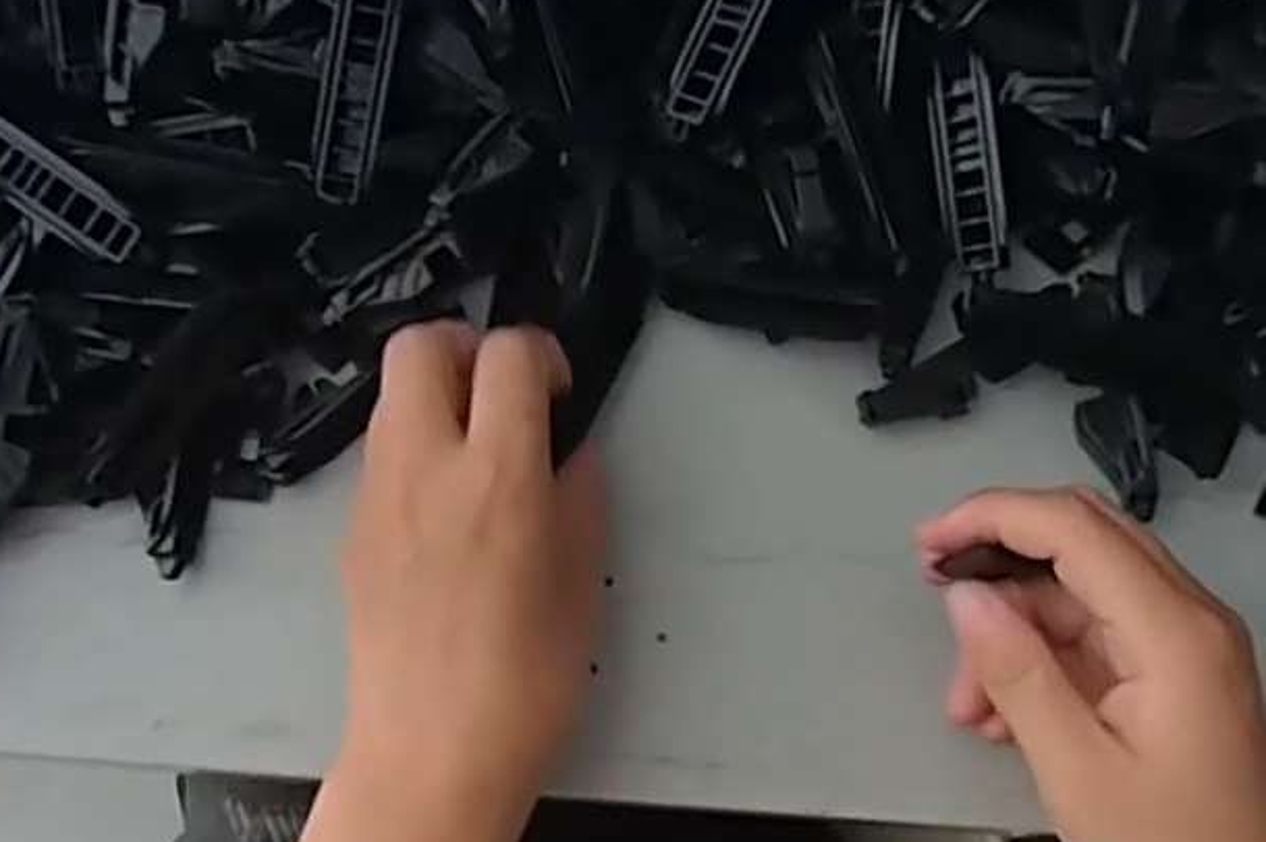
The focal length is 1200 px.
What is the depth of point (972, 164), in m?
0.369
